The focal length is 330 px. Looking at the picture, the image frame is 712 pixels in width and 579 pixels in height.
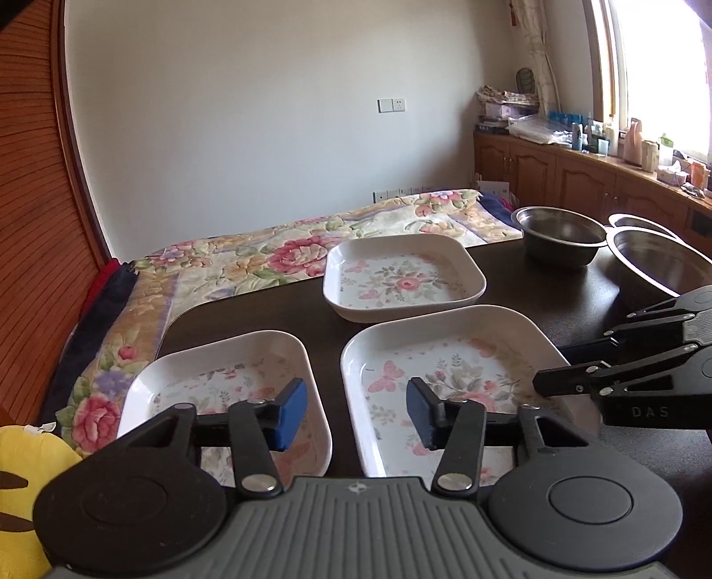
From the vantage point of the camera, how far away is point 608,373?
143 mm

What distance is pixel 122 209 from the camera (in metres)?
1.64

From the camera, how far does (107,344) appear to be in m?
0.60

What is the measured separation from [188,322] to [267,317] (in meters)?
0.10

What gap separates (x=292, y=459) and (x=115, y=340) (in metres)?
0.69

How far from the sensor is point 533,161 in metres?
1.55

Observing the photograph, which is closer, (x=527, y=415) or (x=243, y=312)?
(x=527, y=415)

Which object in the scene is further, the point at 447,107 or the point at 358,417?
the point at 447,107

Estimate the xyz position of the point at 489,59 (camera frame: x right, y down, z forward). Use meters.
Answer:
(0.909, -1.749, 1.699)

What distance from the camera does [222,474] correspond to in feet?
0.58

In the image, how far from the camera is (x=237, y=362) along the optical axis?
0.26 meters

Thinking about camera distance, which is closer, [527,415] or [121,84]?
[527,415]

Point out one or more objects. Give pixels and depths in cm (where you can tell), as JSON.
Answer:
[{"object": "large floral dish", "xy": [450, 356], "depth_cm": 24.4}, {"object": "wide steel bowl", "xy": [659, 262]}, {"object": "dark wooden table", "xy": [285, 311], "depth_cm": 32.0}, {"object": "small floral dish", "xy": [214, 392], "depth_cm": 23.5}, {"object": "small steel bowl", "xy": [559, 240]}]

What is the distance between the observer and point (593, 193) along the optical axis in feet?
4.00

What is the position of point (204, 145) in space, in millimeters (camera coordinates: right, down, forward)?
(-914, -958, 1622)

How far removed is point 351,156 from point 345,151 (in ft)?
0.18

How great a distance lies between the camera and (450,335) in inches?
10.24

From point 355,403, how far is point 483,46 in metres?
2.51
